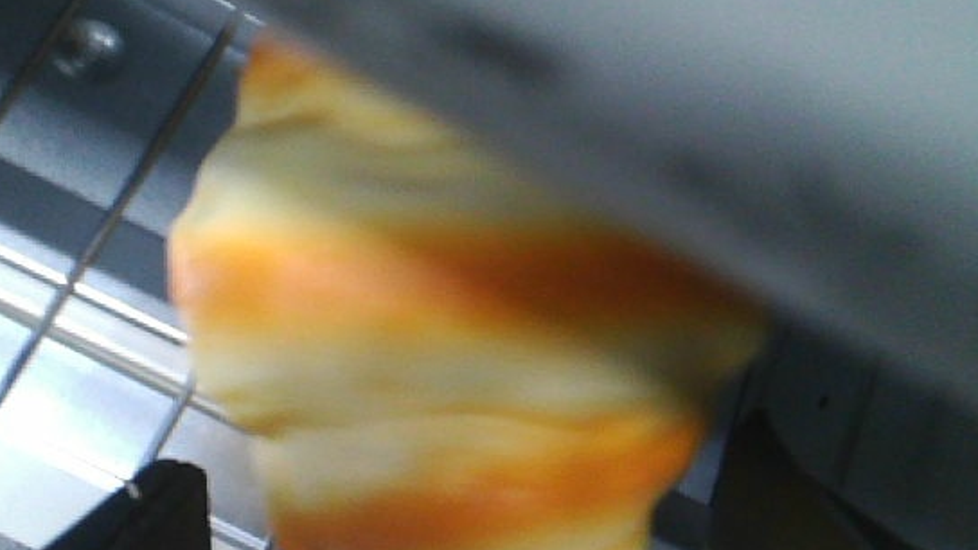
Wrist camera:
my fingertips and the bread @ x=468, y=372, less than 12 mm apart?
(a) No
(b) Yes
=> a
